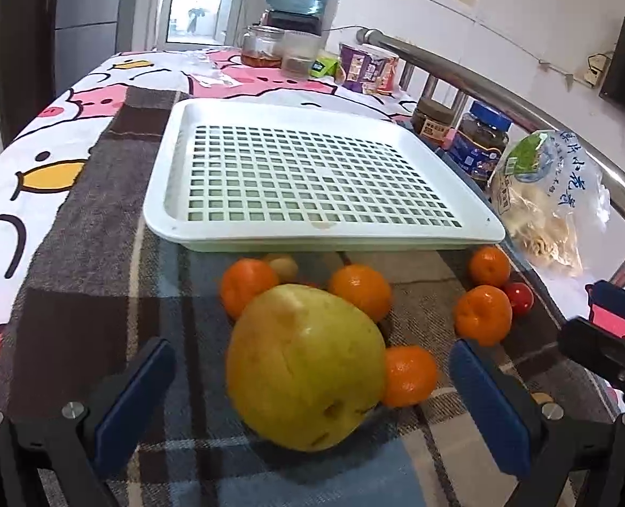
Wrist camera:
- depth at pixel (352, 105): 591 millimeters
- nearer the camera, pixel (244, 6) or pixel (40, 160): Pixel (40, 160)
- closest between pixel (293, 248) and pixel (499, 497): Pixel (499, 497)
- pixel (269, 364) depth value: 115 millimeters
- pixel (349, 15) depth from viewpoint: 1054 millimeters
